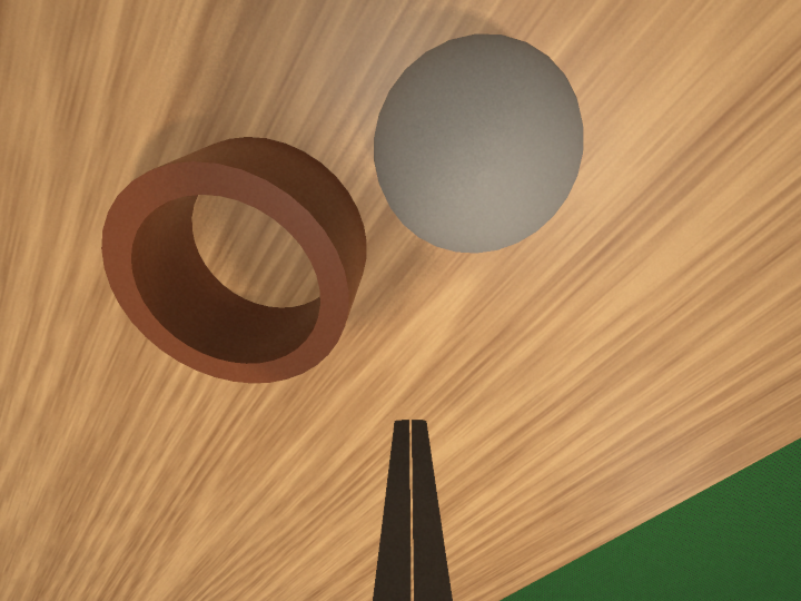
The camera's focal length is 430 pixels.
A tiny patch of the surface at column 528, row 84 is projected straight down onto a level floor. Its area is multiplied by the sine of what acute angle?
41°
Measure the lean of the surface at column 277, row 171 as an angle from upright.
0°
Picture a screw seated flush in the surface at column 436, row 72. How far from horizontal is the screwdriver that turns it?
35°
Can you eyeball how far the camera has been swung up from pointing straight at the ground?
31°
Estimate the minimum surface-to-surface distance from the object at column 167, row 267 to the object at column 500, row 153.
24 millimetres
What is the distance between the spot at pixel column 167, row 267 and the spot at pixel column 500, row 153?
156 millimetres
